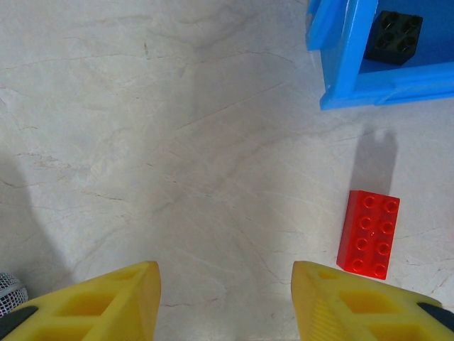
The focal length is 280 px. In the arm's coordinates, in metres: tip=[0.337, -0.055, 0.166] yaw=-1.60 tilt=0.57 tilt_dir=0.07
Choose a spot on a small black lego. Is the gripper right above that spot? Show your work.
Small black lego: pixel (394, 31)
Going straight down, the gripper lands at: (235, 232)
Gap right in the image ≈ 0.129 m
Gap up in the image ≈ 0.158 m
Image right, in the arm's axes = (cos(yaw), sin(yaw)) = (cos(-1.60), sin(-1.60)) = (-0.029, -1.000)
Image up, in the arm's axes = (-sin(yaw), cos(yaw)) = (1.000, -0.029)
Move = gap right * image right + gap up * image up = 0.129 * (-0.029, -1.000) + 0.158 * (1.000, -0.029) = (0.154, -0.134) m
Target = tip + move = (0.337, -0.055) + (0.154, -0.134) = (0.491, -0.189) m
Distance to move = sqrt(0.154^2 + (-0.134)^2) = 0.204 m
Lined up (within 0.02 m)? 0.204 >= 0.02, so no
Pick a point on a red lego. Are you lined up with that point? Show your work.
Red lego: pixel (371, 217)
Going straight down, the gripper lands at: (235, 232)
Gap right in the image ≈ 0.104 m
Gap up in the image ≈ 0.013 m
Image right, in the arm's axes = (cos(yaw), sin(yaw)) = (cos(-1.60), sin(-1.60)) = (-0.029, -1.000)
Image up, in the arm's axes = (-sin(yaw), cos(yaw)) = (1.000, -0.029)
Move = gap right * image right + gap up * image up = 0.104 * (-0.029, -1.000) + 0.013 * (1.000, -0.029) = (0.010, -0.104) m
Target = tip + move = (0.337, -0.055) + (0.010, -0.104) = (0.347, -0.159) m
Distance to move = sqrt(0.010^2 + (-0.104)^2) = 0.104 m
Lined up (within 0.02 m)? 0.104 >= 0.02, so no
